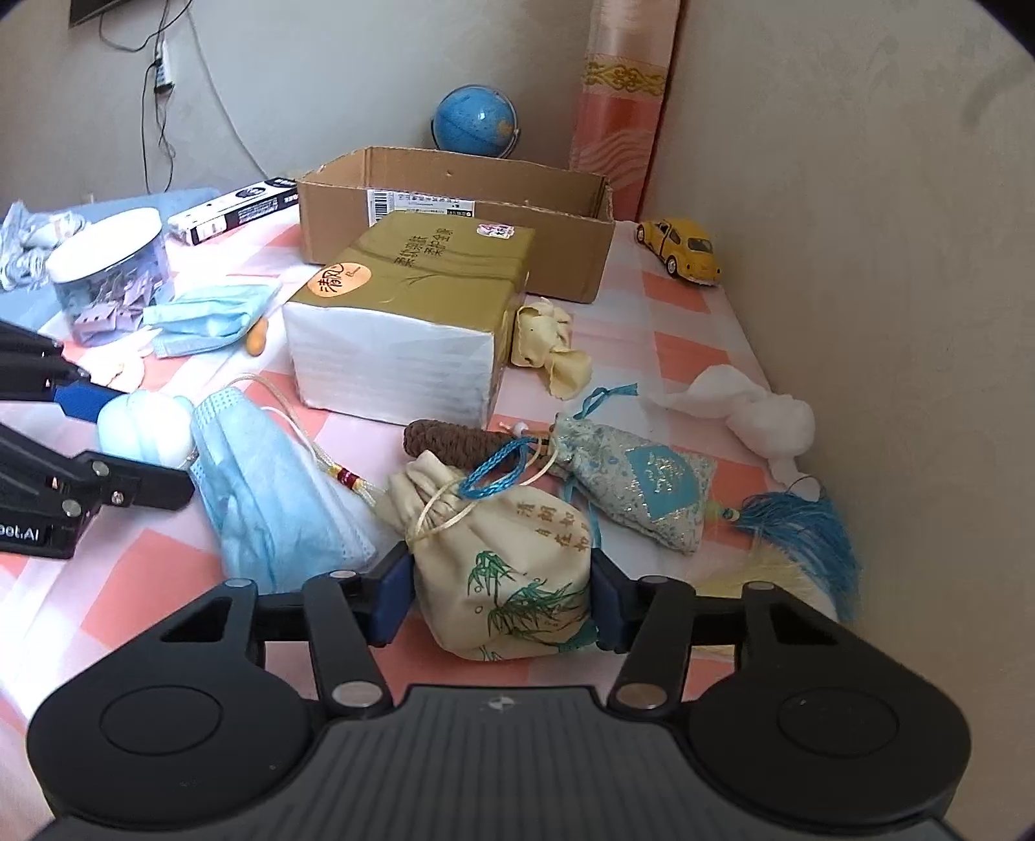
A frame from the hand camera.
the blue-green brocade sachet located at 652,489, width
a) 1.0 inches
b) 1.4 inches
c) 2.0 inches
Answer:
b
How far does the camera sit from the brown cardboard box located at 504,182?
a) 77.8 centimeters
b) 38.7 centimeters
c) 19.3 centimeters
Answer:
b
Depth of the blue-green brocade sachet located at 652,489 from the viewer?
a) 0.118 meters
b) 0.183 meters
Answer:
b
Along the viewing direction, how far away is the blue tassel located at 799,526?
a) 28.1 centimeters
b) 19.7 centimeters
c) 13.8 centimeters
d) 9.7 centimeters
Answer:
b
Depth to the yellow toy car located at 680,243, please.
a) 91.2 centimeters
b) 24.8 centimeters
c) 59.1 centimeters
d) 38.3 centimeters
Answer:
d
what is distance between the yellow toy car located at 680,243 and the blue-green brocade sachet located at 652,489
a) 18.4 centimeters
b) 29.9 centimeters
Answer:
b
